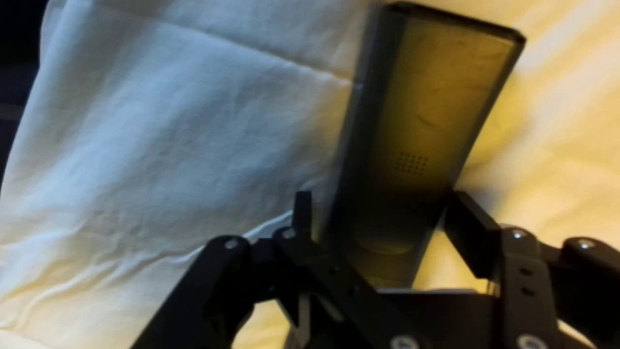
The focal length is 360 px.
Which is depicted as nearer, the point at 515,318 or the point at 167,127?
the point at 515,318

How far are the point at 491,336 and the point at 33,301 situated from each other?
0.21m

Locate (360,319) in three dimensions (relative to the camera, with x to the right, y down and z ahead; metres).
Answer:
(0.010, 0.030, 0.075)

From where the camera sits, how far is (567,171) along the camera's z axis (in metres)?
0.17

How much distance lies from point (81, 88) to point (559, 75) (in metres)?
0.20

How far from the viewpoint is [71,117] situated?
0.15 m

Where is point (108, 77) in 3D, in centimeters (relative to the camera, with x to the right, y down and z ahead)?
(-8.4, -4.0, 14.7)

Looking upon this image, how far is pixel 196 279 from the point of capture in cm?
9.8

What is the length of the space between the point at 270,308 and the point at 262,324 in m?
0.01

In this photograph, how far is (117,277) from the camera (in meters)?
0.17

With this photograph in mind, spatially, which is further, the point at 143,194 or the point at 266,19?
the point at 143,194

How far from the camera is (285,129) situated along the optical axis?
0.15 meters

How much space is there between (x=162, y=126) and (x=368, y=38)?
0.09 metres

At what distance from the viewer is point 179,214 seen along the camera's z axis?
165mm

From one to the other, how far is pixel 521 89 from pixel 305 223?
110 millimetres

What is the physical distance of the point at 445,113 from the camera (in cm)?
13.8

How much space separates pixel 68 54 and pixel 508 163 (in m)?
0.20

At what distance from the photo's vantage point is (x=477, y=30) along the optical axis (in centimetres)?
12.8

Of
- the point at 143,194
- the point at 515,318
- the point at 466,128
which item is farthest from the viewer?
the point at 143,194

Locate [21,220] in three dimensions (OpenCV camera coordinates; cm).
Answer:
(-13.7, 2.1, 16.7)

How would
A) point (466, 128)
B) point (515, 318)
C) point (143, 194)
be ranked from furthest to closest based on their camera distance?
1. point (143, 194)
2. point (466, 128)
3. point (515, 318)

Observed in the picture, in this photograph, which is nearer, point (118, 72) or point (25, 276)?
point (118, 72)

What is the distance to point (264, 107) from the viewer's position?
151mm
